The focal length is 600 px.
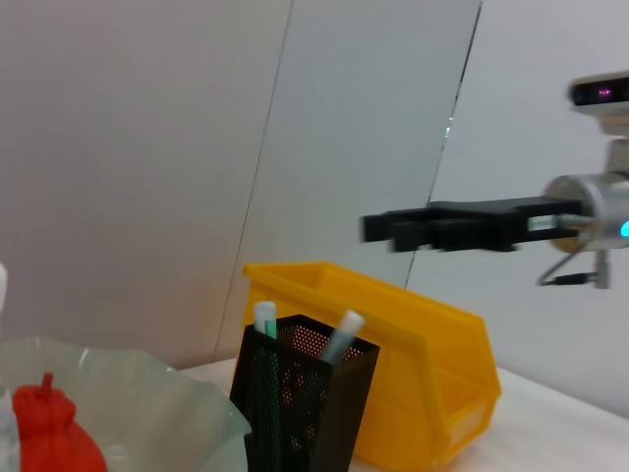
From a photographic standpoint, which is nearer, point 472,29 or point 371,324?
point 371,324

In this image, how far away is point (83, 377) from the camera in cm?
43.2

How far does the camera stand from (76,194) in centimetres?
44.7

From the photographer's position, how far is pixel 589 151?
812 mm

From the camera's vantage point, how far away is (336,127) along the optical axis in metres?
0.687

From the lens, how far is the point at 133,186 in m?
0.486

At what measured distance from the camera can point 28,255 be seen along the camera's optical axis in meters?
0.432

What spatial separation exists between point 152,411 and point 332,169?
1.214 feet

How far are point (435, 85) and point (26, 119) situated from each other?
23.36 inches

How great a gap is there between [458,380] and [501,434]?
0.109m

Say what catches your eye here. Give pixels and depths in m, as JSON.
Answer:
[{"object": "glue", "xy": [341, 337], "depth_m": 0.425}]

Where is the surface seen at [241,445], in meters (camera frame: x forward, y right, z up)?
(0.350, -0.039, -0.121)

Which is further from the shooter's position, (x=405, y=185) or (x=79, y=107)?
(x=405, y=185)

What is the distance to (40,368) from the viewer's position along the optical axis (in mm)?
418

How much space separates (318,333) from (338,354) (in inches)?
1.25

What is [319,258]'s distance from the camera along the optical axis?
736 mm

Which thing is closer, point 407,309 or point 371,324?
point 371,324

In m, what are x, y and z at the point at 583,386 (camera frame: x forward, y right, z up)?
(0.814, 0.371, -0.200)
